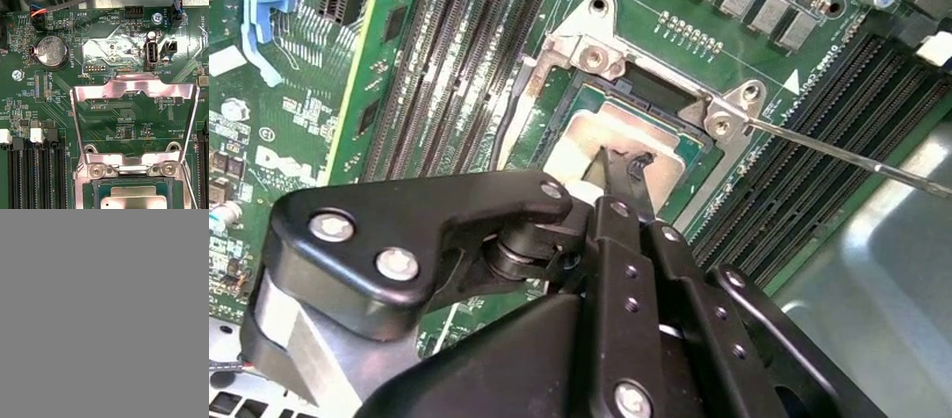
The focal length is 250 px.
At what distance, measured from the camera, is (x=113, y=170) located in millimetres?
158

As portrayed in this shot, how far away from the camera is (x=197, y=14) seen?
0.169 m

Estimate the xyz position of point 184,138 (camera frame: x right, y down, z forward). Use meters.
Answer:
(0.051, 0.022, 0.155)

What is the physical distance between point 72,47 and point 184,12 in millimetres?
79

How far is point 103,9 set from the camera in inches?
6.83

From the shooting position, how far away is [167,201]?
0.505ft

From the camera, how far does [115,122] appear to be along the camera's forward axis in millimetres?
166

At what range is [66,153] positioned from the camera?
0.546 ft

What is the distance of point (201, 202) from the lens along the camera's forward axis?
15.6 cm

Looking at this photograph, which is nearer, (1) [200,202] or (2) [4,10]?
(1) [200,202]

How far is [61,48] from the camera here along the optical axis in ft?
0.548

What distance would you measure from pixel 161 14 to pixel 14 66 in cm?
10.5

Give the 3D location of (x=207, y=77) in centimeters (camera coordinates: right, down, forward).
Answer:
(6.8, -1.8, 16.4)

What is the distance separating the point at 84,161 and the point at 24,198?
0.152 ft

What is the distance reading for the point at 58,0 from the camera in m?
0.189

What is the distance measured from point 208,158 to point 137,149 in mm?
47

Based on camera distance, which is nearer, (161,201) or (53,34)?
(161,201)

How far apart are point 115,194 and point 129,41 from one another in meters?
0.101

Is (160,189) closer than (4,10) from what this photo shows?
Yes

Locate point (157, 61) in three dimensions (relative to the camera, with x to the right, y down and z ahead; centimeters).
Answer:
(3.3, -2.6, 15.5)

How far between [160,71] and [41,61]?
0.254 ft
